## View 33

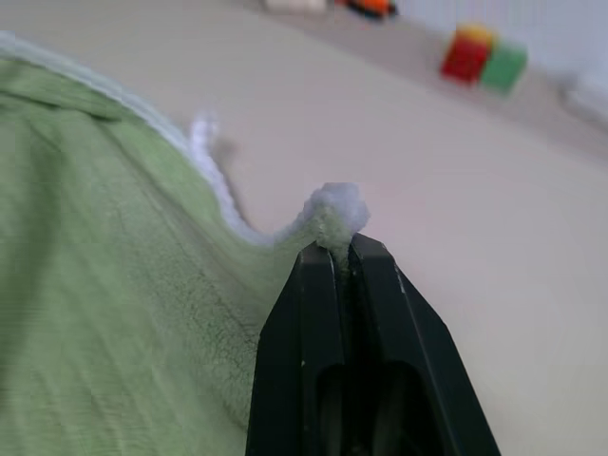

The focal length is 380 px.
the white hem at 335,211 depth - 91 millimeters
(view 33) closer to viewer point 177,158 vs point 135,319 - point 135,319
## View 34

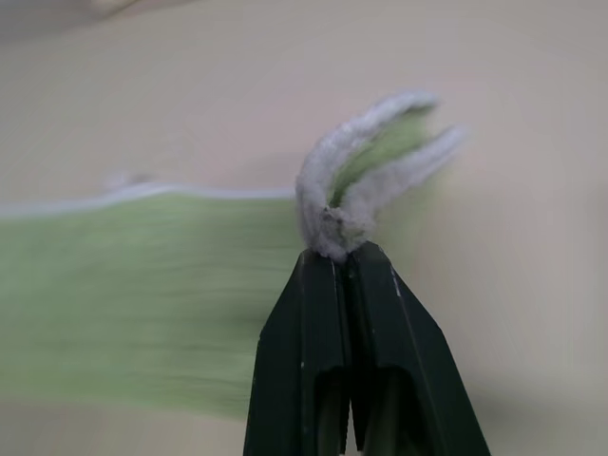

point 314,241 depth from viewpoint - 81 millimeters
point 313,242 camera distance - 81 millimeters
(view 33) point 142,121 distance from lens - 228 millimeters
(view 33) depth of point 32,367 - 134 millimeters
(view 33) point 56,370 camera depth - 134 millimeters
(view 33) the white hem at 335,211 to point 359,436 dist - 48 millimeters
